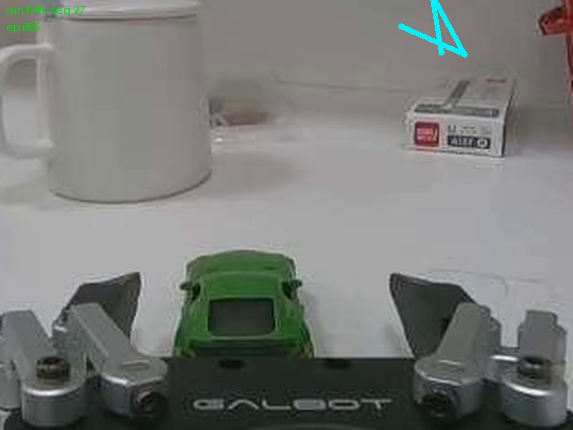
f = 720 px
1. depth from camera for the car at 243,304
about 209 mm
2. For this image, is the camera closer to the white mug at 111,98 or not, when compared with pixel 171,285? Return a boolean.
false
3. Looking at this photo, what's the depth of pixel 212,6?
about 665 mm
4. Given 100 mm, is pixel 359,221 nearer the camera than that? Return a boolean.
false
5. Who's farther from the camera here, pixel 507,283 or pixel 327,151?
pixel 327,151
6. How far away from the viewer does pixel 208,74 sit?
about 689 mm
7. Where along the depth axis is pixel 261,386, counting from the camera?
about 131 mm
